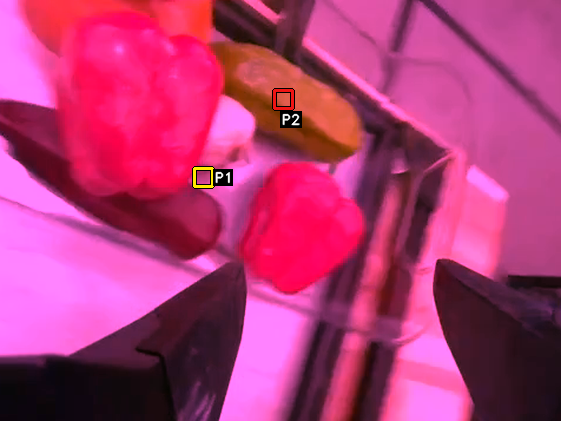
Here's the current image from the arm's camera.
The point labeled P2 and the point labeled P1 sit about 7.3 cm from each other.
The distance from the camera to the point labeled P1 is 25.7 cm.
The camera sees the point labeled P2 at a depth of 24.9 cm.
